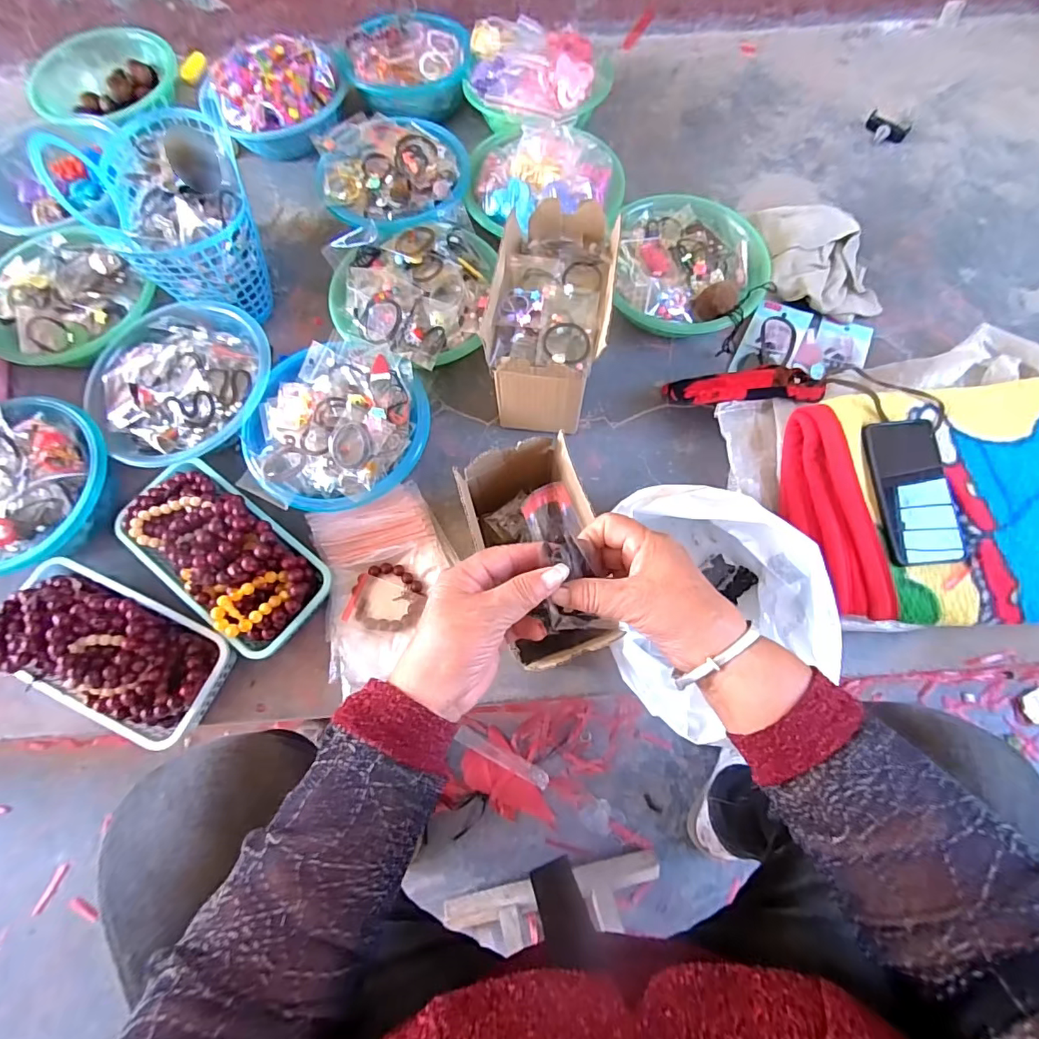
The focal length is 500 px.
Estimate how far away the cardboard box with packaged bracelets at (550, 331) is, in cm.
63.2
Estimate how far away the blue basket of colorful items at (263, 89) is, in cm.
81.8
